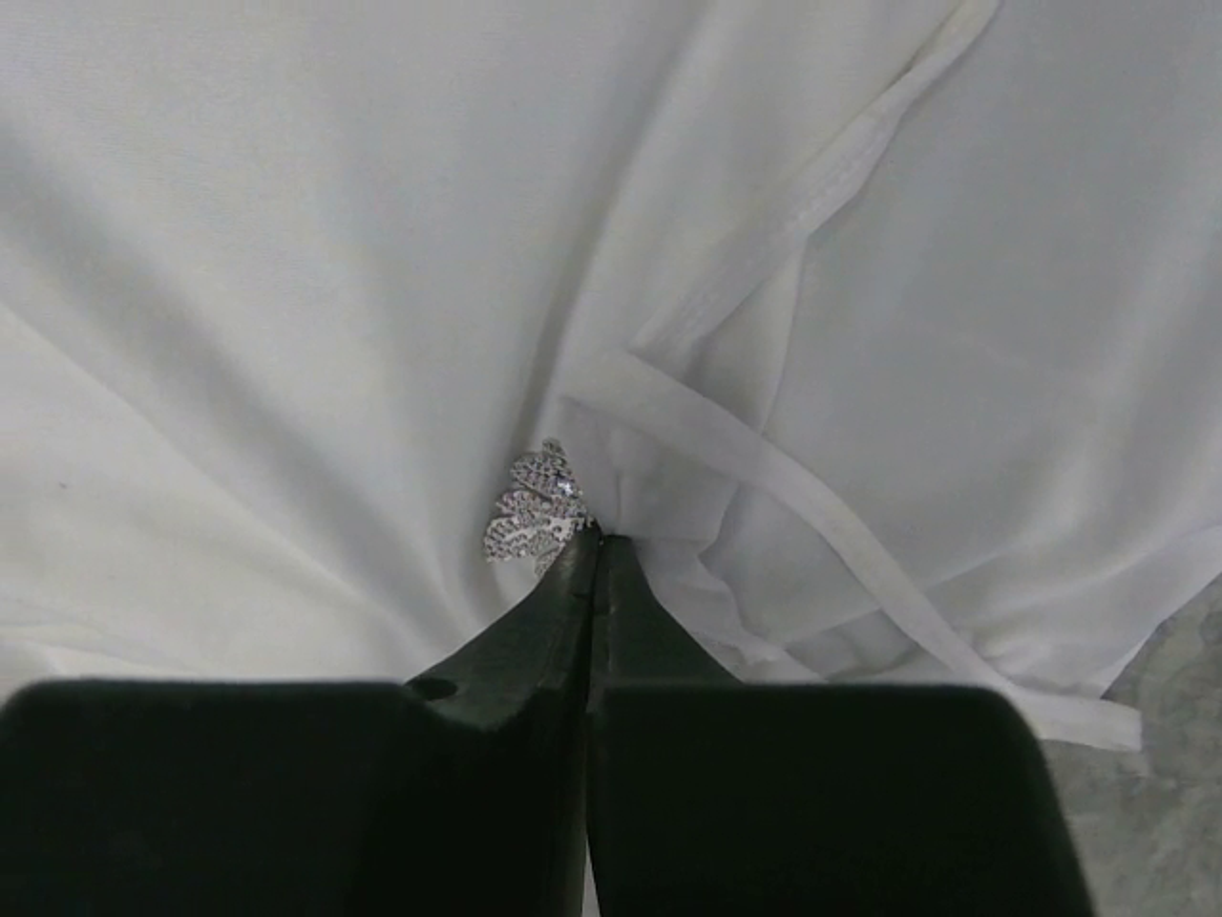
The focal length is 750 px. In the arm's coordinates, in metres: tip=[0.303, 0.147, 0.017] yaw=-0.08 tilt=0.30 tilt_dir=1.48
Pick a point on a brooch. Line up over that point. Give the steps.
Brooch: pixel (537, 512)
Spot straight below the gripper: (599, 529)
Offset right in the image ≈ -0.012 m
Offset up in the image ≈ 0.005 m
Image right, in the arm's axes = (cos(yaw), sin(yaw)) = (cos(-0.08), sin(-0.08)) = (0.997, -0.080)
Image up, in the arm's axes = (-sin(yaw), cos(yaw)) = (0.080, 0.997)
Move = offset right × image right + offset up × image up = -0.012 × (0.997, -0.080) + 0.005 × (0.080, 0.997) = (-0.012, 0.006) m
Target = tip + move = (0.303, 0.147) + (-0.012, 0.006) = (0.291, 0.153) m
Length of the move = √((-0.012)² + 0.006²) = 0.013 m
Lined up to begin with (within 0.02 m)? 0.013 < 0.02, so yes
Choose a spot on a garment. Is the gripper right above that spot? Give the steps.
Garment: pixel (289, 287)
Spot straight below the gripper: (599, 529)
Offset right in the image ≈ -0.051 m
Offset up in the image ≈ 0.052 m
Image right, in the arm's axes = (cos(yaw), sin(yaw)) = (cos(-0.08), sin(-0.08)) = (0.997, -0.080)
Image up, in the arm's axes = (-sin(yaw), cos(yaw)) = (0.080, 0.997)
Move = offset right × image right + offset up × image up = -0.051 × (0.997, -0.080) + 0.052 × (0.080, 0.997) = (-0.047, 0.056) m
Target = tip + move = (0.303, 0.147) + (-0.047, 0.056) = (0.256, 0.203) m
Length of the move = √((-0.047)² + 0.056²) = 0.073 m
Lined up (within 0.02 m)? 0.073 ≥ 0.02, so no
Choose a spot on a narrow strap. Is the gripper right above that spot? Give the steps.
Narrow strap: pixel (764, 480)
Spot straight below the gripper: (599, 529)
Offset right in the image ≈ 0.032 m
Offset up in the image ≈ 0.013 m
Image right, in the arm's axes = (cos(yaw), sin(yaw)) = (cos(-0.08), sin(-0.08)) = (0.997, -0.080)
Image up, in the arm's axes = (-sin(yaw), cos(yaw)) = (0.080, 0.997)
Move = offset right × image right + offset up × image up = 0.032 × (0.997, -0.080) + 0.013 × (0.080, 0.997) = (0.033, 0.010) m
Target = tip + move = (0.303, 0.147) + (0.033, 0.010) = (0.336, 0.157) m
Length of the move = √(0.033² + 0.010²) = 0.034 m
Lined up (within 0.02 m)? 0.034 ≥ 0.02, so no
